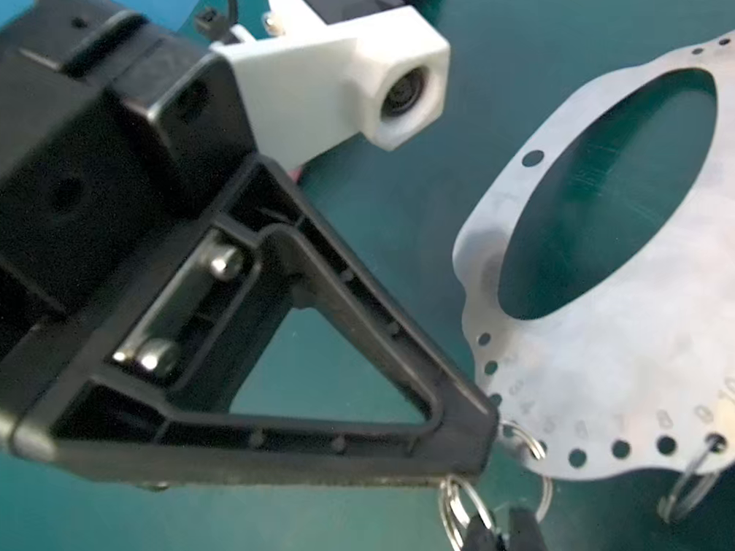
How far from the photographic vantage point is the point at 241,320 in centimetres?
11.8

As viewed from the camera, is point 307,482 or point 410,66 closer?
point 307,482

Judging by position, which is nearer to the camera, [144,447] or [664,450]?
[144,447]

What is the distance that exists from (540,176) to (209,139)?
0.434ft

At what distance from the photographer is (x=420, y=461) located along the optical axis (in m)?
0.108

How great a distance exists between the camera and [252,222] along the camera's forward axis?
12.1 centimetres

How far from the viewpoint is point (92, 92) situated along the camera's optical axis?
0.094 m

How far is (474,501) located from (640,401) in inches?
2.49

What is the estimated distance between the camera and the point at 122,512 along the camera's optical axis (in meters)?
0.298

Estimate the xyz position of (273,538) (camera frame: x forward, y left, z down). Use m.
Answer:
(0.220, 0.034, 0.099)

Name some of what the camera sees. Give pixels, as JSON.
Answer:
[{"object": "keyring", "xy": [686, 499]}, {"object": "wire ring", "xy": [456, 500]}]

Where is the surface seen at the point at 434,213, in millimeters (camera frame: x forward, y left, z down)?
(226, -33, -27)

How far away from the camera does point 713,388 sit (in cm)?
11.8

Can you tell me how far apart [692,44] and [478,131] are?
0.098 metres

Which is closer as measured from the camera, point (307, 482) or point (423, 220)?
point (307, 482)

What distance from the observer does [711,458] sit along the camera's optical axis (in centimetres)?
11.4

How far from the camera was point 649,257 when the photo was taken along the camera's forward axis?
0.478ft
